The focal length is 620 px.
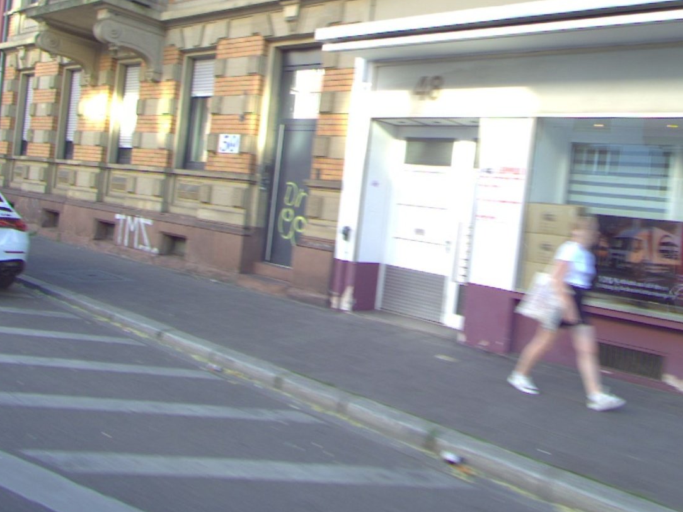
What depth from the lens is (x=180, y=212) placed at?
11.6 metres

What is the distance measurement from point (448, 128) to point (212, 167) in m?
4.54

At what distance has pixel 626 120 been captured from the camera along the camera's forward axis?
593cm

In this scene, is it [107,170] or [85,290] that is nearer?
[85,290]

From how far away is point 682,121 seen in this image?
566 cm

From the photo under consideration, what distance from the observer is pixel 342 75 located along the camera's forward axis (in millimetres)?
8781

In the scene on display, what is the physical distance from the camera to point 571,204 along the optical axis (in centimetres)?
747

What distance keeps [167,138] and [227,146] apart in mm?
1803

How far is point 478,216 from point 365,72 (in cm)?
266

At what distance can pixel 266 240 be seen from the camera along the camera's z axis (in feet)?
33.9

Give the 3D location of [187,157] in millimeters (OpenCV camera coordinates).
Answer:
(-2791, -1768, 11909)

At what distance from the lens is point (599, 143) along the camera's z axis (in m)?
6.83

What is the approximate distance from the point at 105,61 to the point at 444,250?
356 inches

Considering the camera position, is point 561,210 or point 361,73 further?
point 361,73

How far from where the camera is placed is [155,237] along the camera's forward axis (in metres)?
11.9

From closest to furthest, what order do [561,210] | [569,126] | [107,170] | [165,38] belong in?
[561,210]
[569,126]
[165,38]
[107,170]

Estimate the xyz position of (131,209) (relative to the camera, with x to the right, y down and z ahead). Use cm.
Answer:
(-397, -88, 1258)

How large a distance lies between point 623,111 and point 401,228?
353 centimetres

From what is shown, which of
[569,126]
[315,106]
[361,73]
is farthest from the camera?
[315,106]

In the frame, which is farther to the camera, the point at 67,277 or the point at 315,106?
the point at 315,106

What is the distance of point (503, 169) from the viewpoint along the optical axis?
6.86 m

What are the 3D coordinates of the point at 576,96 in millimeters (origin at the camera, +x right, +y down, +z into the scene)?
(2478, -1631, 6258)

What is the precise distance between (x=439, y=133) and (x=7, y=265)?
5377 mm
